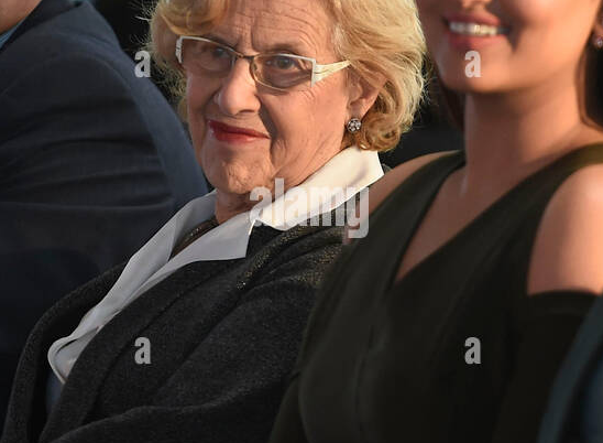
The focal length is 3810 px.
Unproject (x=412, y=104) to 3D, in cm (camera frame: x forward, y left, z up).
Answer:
(501, -15, 15)

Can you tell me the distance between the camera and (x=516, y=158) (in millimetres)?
3819

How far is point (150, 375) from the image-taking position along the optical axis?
462 centimetres

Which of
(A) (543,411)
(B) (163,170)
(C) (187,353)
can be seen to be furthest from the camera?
(B) (163,170)

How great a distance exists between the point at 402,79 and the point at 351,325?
97cm

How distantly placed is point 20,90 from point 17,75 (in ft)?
0.15

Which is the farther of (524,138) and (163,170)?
(163,170)

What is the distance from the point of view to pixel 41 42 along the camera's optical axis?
18.6 feet

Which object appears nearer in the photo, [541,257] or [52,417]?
[541,257]

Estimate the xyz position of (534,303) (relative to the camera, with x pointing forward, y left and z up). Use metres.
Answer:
(3.59, -0.22, -0.08)

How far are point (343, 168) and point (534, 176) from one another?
106 centimetres

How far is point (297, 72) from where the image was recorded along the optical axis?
4.78 m

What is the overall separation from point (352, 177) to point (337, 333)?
2.58ft

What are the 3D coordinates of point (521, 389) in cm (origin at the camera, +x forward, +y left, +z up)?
(358, -21, -16)

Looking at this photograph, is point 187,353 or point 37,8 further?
point 37,8

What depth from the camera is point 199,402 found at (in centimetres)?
446

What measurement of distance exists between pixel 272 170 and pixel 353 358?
36.5 inches

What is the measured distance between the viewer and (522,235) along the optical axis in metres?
3.67

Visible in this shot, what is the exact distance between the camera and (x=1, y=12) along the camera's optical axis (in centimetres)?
588

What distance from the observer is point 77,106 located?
553 centimetres

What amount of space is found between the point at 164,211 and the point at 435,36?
1701mm

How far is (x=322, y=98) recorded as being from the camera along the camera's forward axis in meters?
4.81

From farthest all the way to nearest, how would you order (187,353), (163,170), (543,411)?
(163,170) → (187,353) → (543,411)
